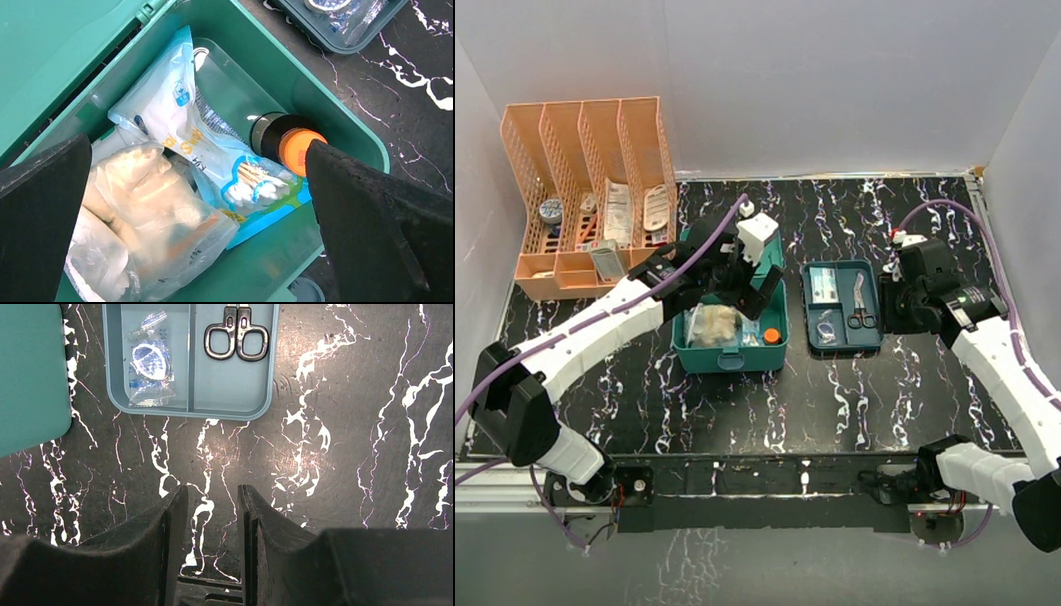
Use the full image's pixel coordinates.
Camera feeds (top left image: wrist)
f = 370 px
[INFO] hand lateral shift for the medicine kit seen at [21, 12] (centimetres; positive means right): -12
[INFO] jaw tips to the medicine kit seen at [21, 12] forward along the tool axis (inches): 5
